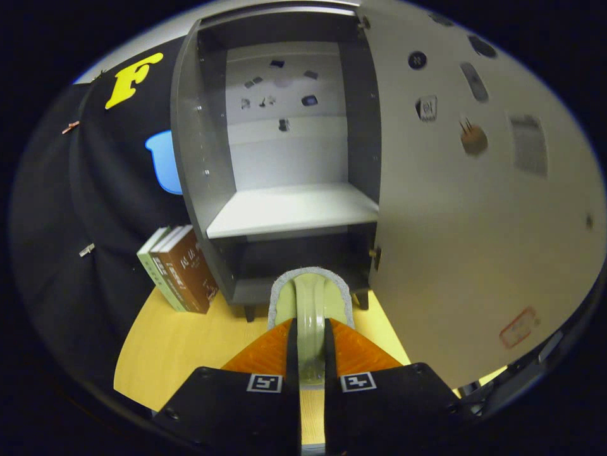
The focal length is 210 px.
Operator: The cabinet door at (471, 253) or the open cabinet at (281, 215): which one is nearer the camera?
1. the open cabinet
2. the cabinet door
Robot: 2
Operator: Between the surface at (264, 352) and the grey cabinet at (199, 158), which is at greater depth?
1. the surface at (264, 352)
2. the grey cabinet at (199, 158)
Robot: 2
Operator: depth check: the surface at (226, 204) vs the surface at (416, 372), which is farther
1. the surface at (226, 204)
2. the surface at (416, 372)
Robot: 1
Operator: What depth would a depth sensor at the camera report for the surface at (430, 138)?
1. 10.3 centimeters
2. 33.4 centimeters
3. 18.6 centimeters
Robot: 3
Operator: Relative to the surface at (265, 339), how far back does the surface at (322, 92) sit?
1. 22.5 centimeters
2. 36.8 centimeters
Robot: 2
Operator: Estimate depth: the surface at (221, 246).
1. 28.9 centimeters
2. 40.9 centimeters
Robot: 2
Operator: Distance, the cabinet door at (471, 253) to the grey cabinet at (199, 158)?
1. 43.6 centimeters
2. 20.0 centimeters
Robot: 1
